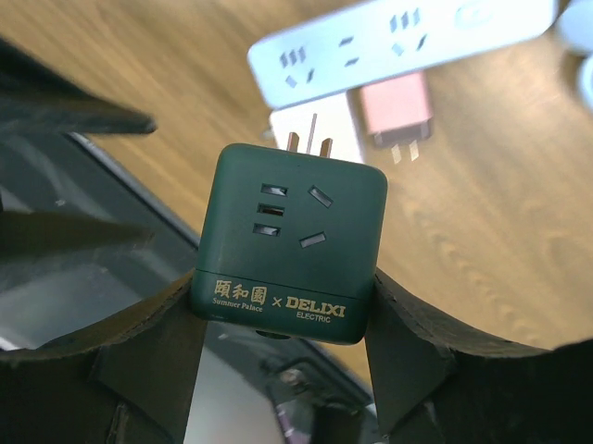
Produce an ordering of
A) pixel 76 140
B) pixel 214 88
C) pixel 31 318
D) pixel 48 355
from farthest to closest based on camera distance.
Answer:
1. pixel 31 318
2. pixel 76 140
3. pixel 214 88
4. pixel 48 355

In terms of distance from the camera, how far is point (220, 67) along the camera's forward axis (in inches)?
10.96

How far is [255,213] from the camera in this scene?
113 mm

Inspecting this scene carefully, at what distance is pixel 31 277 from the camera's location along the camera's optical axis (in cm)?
14.4

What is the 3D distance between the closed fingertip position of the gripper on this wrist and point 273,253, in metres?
0.039

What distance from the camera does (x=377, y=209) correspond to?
0.115 metres

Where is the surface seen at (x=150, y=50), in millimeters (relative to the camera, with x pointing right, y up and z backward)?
(-116, 137, -284)

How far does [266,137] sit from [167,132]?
9.2cm

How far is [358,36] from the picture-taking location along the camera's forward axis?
0.718ft

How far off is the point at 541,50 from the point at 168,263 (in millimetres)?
381

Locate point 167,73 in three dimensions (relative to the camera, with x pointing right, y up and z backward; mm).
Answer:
(-105, 121, -291)

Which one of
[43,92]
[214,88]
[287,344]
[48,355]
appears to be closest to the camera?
[48,355]

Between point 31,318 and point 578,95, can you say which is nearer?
point 578,95

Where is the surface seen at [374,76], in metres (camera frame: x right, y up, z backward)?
(0.048, 0.093, -0.229)

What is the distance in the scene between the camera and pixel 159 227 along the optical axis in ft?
1.264

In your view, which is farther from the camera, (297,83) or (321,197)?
(297,83)

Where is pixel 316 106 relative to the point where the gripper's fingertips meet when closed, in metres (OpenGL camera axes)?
(0.017, 0.099, -0.098)

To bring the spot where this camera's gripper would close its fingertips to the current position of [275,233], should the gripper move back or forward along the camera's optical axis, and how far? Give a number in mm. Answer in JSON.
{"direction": "back", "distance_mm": 37}

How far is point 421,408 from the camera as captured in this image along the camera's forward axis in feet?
0.239

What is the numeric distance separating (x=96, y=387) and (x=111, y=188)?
0.350 meters

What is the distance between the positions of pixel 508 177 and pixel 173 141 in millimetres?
275

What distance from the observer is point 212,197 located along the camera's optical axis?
4.58 inches

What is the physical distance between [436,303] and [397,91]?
0.212 metres

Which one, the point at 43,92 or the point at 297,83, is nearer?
the point at 43,92

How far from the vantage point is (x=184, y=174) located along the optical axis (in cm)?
34.1

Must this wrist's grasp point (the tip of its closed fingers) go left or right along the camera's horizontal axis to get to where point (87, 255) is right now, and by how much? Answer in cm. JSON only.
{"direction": "left", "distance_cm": 8.3}

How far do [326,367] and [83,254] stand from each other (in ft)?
1.202
